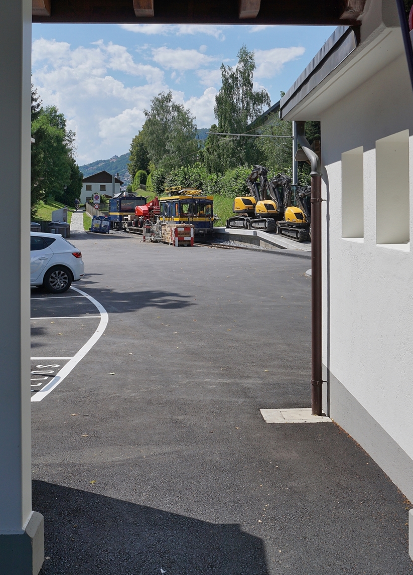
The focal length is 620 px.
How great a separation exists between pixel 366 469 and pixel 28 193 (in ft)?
11.4

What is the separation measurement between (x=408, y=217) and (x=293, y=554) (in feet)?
8.96

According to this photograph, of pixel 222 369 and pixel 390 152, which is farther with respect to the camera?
pixel 222 369

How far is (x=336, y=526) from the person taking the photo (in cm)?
413

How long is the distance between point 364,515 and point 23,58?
11.8 ft

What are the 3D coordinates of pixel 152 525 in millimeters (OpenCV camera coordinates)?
(-365, 1601, 4160)

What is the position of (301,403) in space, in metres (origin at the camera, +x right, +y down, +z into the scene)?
(1.10, 1.34, 7.13)

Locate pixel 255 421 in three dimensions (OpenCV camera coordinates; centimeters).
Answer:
(51, 140, 645)

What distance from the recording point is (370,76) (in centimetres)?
485

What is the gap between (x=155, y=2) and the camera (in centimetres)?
422

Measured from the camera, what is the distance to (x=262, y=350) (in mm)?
9921

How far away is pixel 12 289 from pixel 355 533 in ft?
8.74

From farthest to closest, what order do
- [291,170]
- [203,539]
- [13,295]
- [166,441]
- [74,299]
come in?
1. [291,170]
2. [74,299]
3. [166,441]
4. [203,539]
5. [13,295]

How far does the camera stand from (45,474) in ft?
16.5

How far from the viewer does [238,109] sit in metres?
66.6

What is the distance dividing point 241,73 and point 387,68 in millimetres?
65165

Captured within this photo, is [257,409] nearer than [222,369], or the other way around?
[257,409]

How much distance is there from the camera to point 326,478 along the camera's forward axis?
493 centimetres

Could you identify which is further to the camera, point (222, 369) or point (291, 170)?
point (291, 170)

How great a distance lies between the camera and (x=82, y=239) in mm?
45521

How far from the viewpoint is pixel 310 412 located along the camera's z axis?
679cm

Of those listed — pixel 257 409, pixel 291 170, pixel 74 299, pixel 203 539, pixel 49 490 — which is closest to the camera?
pixel 203 539

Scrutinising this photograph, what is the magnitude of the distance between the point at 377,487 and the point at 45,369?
534cm
